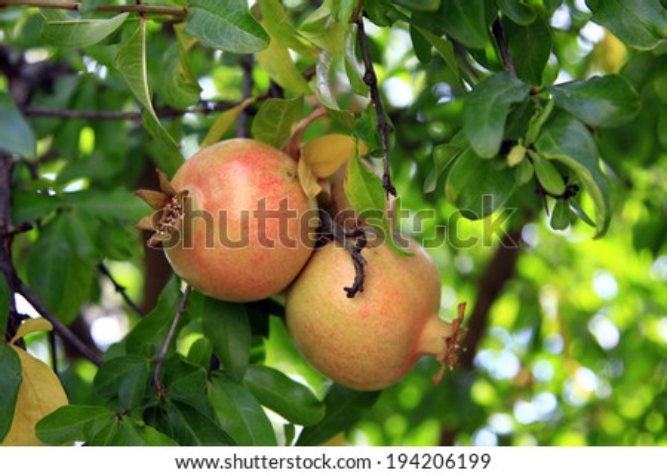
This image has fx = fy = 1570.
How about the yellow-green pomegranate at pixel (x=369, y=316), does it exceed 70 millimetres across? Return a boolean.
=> true
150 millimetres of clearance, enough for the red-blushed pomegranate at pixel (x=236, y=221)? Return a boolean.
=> true
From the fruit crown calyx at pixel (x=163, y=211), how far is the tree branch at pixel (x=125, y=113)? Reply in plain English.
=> Between the fruit crown calyx at pixel (x=163, y=211) and the tree branch at pixel (x=125, y=113), the distance is 266 millimetres.
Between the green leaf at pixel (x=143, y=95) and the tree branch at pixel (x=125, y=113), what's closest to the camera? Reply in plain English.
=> Depth-wise, of the green leaf at pixel (x=143, y=95) and the tree branch at pixel (x=125, y=113), the nearer is the green leaf.
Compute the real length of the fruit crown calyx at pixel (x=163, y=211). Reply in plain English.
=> The longest measurement of the fruit crown calyx at pixel (x=163, y=211) is around 36 millimetres.
